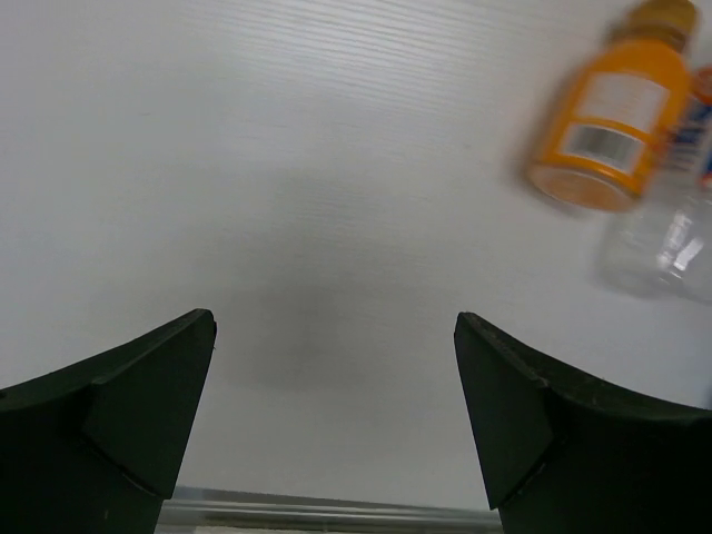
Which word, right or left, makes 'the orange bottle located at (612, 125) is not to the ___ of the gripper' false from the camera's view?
right

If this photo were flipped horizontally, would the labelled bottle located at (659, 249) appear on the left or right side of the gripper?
left

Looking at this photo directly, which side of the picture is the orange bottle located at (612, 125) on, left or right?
right

